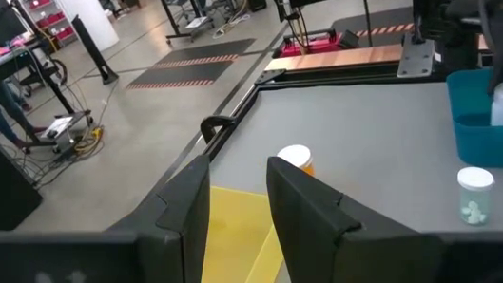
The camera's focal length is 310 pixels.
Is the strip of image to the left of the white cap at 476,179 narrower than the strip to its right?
no
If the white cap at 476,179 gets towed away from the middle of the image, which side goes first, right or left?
right
